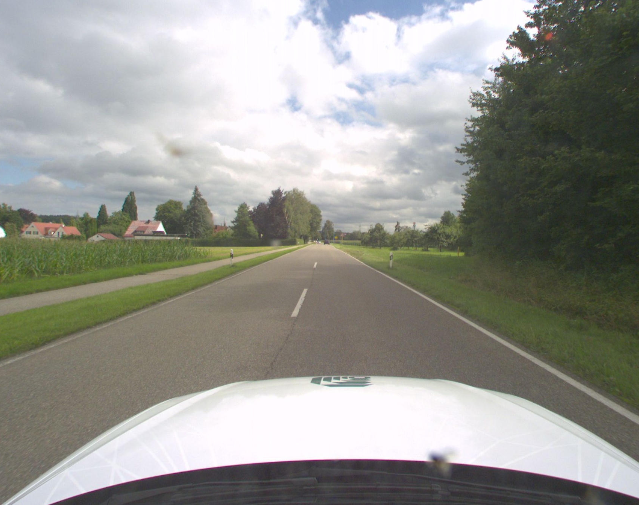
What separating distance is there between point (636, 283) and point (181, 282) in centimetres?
1368

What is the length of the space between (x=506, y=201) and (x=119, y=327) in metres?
13.0

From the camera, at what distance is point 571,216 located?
38.7 feet

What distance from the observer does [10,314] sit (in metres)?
8.74

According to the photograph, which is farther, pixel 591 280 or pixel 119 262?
pixel 119 262

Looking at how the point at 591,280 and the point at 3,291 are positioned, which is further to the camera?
the point at 3,291

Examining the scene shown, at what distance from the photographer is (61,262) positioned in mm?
16325

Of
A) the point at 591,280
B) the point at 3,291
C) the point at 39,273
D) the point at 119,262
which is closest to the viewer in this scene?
the point at 591,280

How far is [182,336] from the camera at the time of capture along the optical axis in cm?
607

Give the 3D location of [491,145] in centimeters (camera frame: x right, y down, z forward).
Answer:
(577, -354, 1183)

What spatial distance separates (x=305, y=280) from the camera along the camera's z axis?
13.5 meters

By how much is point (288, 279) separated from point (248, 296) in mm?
4047

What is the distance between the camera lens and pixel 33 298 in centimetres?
1156

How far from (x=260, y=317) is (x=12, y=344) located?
3747mm

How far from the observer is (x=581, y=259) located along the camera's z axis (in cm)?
1122

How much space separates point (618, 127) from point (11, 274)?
746 inches

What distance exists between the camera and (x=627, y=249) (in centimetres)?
1017

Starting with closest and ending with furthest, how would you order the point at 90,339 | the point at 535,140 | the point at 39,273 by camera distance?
the point at 90,339, the point at 535,140, the point at 39,273

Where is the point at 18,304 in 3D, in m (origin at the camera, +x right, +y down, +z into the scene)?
(-8.21, 1.40, 10.47)

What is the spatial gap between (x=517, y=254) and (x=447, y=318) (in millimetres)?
10977

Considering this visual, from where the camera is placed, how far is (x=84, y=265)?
57.7 feet

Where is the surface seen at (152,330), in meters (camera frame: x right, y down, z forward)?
(-2.94, 1.34, 6.65)

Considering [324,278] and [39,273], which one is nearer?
[324,278]
